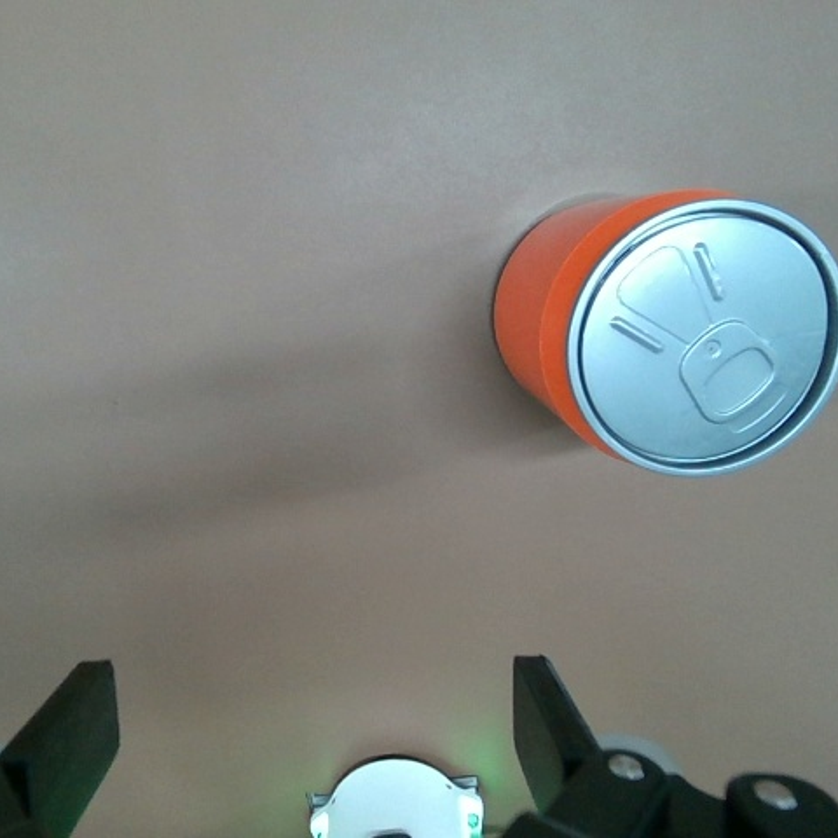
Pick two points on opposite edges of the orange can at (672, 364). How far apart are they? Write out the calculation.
True span ≈ 16.7 cm
Edges: (672, 192), (672, 472)
Span in the image = 472 − 192 = 280 px
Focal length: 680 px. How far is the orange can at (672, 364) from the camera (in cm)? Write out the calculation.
Depth = focal length × true span / span in the image = 680 × 16.7 / 280 = 40.6 cm
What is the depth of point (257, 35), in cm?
53.9
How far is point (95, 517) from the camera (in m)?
0.66
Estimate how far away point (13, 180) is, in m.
0.57
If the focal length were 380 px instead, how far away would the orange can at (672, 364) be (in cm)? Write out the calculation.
Depth = focal length × true span / span in the image = 380 × 16.7 / 280 = 22.7 cm
